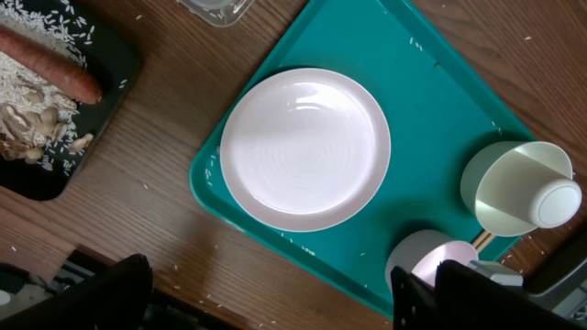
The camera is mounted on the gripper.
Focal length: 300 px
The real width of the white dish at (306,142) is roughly 19.1 cm.
